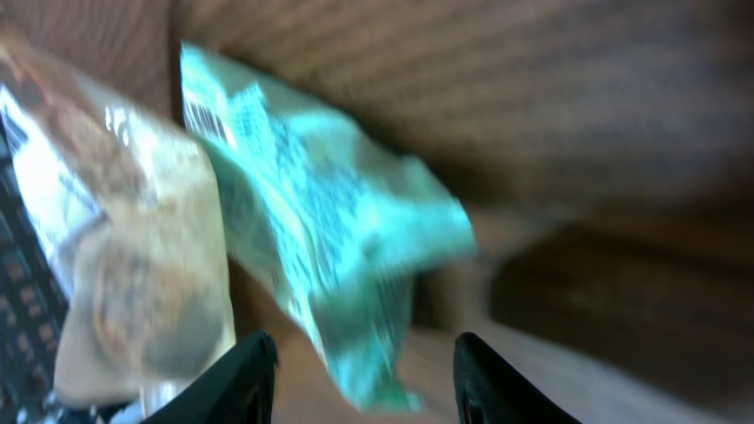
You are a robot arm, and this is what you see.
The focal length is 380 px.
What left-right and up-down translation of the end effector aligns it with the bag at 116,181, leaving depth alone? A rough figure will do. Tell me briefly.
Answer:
9 centimeters left and 3 centimeters up should do it.
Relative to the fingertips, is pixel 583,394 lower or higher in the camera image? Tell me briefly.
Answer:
In the camera image, pixel 583,394 appears lower than the fingertips.
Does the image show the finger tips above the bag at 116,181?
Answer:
No.
